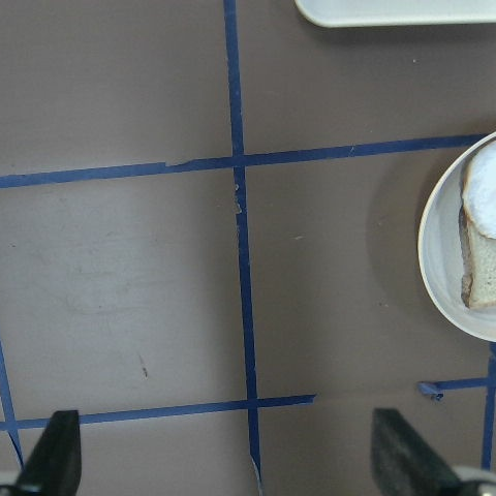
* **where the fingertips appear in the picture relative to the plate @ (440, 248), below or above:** below
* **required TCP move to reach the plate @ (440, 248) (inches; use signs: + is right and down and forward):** 9, -1, 11
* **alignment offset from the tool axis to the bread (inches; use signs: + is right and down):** 10, -1
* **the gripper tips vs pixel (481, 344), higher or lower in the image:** lower
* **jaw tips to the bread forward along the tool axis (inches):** 11
